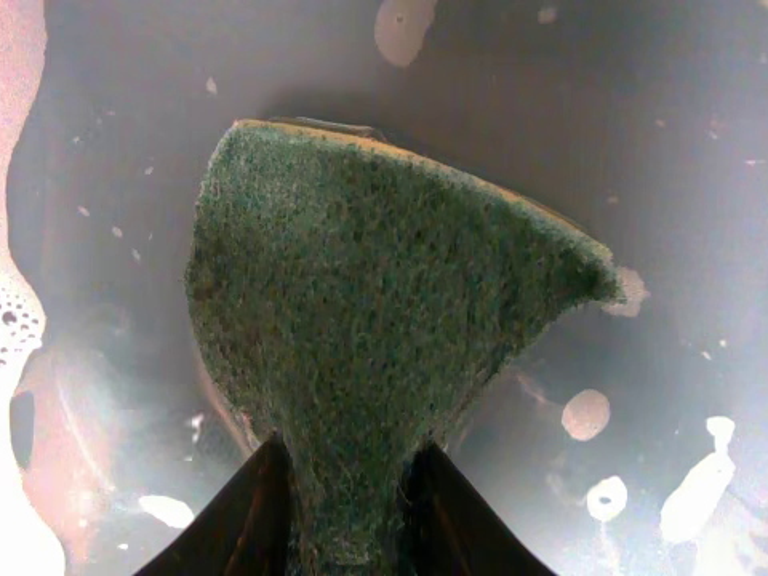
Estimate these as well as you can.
[INFO] hand move to the green scouring sponge: Right by 6 mm, up by 40 mm and forward by 0 mm.
